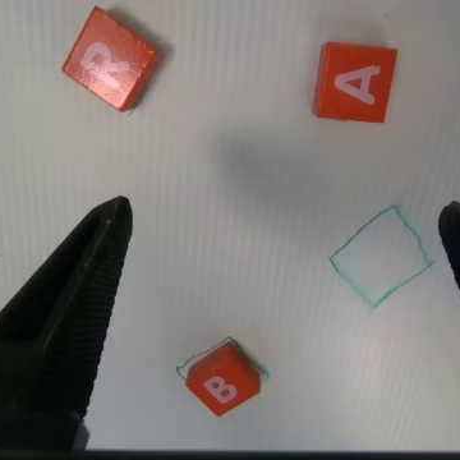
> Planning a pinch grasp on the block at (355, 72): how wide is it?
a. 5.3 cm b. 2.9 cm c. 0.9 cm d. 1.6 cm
b. 2.9 cm
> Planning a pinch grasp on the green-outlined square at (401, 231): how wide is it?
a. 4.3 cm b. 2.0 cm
a. 4.3 cm
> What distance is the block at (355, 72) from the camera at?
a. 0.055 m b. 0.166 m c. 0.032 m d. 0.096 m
b. 0.166 m
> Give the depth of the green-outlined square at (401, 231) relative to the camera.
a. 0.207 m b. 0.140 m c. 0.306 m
a. 0.207 m
